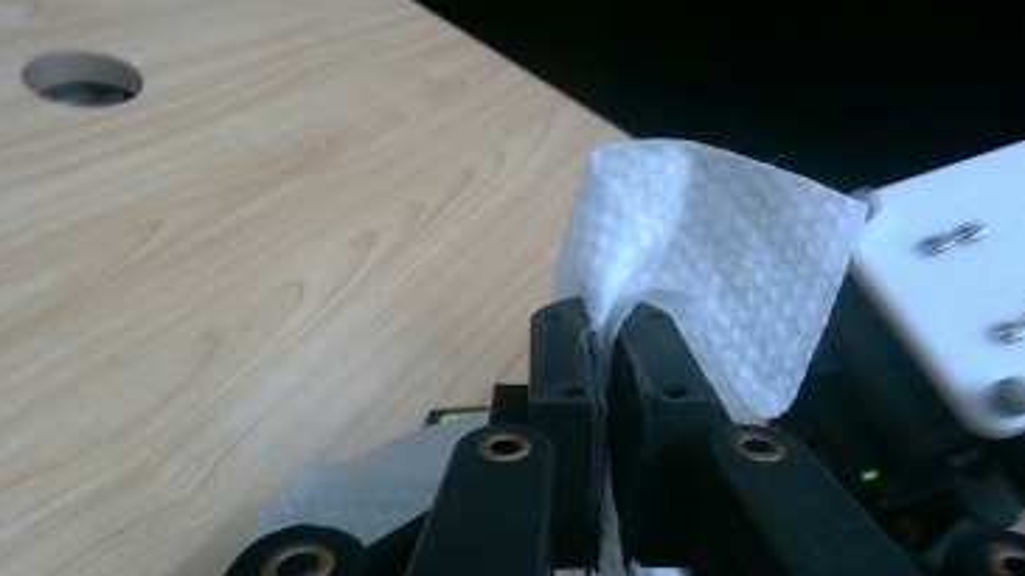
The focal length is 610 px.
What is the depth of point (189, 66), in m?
0.336
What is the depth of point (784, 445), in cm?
7.1
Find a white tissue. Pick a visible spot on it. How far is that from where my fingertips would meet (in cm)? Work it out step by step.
Where the fingertips would meet: pixel (591, 372), depth ~ 11.4 cm
White tissue: pixel (711, 237), depth ~ 11.4 cm
Ahead = object depth - fingertip depth = 11.4 - 11.4 = 0.0 cm
Right of the fingertips ~ 2.3 cm
Down from the fingertips ~ -2.5 cm
Straight-line distance = sqrt(ahead**2 + right**2 + down**2) = sqrt(0.0**2 + 2.3**2 + (-2.5)**2) = 3.4 cm
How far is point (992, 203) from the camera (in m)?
0.116
